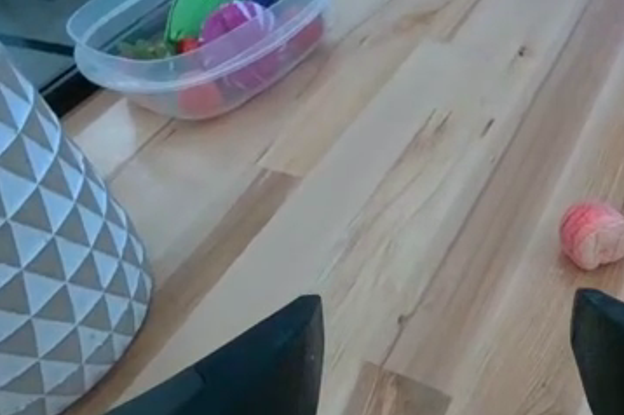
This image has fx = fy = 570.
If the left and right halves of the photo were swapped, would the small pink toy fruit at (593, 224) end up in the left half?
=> Yes
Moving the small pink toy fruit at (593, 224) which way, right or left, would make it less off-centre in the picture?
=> Left
